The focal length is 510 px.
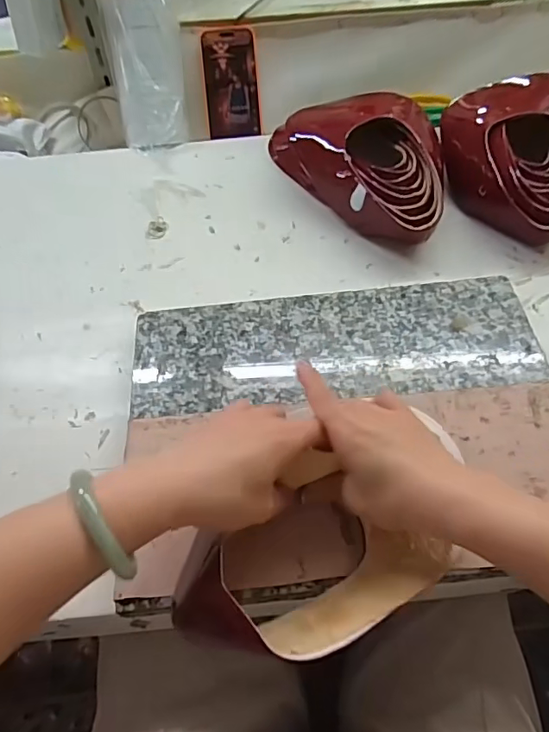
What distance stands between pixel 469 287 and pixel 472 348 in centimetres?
7.6

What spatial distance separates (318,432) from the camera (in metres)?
0.351

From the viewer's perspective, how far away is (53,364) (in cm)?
51.9

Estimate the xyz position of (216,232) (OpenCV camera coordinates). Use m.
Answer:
(-0.071, -0.161, 0.620)

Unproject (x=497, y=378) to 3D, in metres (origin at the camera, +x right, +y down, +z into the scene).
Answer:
(0.199, 0.011, 0.456)

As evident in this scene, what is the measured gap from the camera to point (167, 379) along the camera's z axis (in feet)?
1.557

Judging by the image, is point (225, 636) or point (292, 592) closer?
point (225, 636)

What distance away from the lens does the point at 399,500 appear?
317 millimetres

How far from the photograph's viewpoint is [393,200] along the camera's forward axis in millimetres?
546

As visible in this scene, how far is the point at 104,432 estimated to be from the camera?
0.475 metres

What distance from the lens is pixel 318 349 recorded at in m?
0.485

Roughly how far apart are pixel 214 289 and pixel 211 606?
1.128 ft

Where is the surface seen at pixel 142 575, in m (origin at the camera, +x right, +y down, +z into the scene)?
(-0.097, 0.154, 0.377)

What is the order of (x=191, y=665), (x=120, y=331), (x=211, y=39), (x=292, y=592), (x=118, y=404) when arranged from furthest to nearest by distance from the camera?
(x=211, y=39), (x=120, y=331), (x=118, y=404), (x=191, y=665), (x=292, y=592)

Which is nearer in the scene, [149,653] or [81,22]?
[149,653]

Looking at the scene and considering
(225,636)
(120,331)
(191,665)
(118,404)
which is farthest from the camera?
(120,331)

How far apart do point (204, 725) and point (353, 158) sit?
569mm

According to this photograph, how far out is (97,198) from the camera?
0.665 meters

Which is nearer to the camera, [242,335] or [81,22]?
[242,335]

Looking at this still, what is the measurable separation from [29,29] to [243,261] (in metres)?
0.428

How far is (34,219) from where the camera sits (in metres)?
0.656

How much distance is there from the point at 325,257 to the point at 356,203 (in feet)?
0.222

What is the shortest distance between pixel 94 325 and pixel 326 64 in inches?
21.41
